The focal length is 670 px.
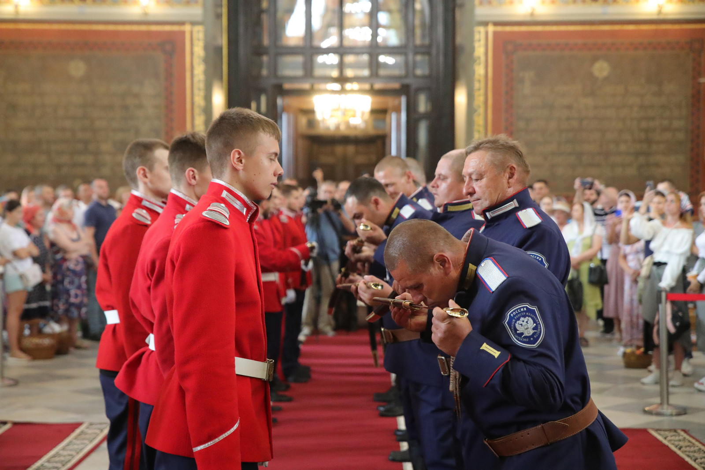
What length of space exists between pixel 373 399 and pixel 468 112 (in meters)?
7.21

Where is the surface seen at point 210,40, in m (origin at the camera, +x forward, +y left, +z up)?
(11.57, 2.43, 3.33)

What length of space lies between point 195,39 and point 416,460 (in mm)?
9587

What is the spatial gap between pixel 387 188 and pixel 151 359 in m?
2.45

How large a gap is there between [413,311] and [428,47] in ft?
36.1

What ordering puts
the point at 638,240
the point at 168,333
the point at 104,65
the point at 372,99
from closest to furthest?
the point at 168,333 → the point at 638,240 → the point at 104,65 → the point at 372,99

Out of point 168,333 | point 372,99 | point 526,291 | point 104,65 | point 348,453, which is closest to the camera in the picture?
point 526,291

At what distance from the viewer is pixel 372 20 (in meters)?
12.5

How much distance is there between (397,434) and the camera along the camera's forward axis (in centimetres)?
455

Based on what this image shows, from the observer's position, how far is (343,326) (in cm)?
898

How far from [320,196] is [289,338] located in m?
3.66

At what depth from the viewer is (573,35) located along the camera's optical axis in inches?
456

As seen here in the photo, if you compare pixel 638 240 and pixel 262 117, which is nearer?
pixel 262 117

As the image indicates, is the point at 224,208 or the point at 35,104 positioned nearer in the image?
the point at 224,208

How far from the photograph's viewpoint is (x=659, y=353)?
5.23m

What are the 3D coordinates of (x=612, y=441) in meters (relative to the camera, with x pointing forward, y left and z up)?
(2.02, -0.78, -0.62)

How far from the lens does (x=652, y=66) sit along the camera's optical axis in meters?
11.6

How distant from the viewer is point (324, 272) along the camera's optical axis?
28.0 ft

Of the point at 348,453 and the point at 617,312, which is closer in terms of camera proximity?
the point at 348,453

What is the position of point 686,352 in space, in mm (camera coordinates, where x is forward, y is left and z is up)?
(6234, -3084, -1081)

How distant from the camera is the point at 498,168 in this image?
2.86 m

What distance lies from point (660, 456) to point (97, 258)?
639 cm

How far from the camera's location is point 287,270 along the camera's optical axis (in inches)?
213
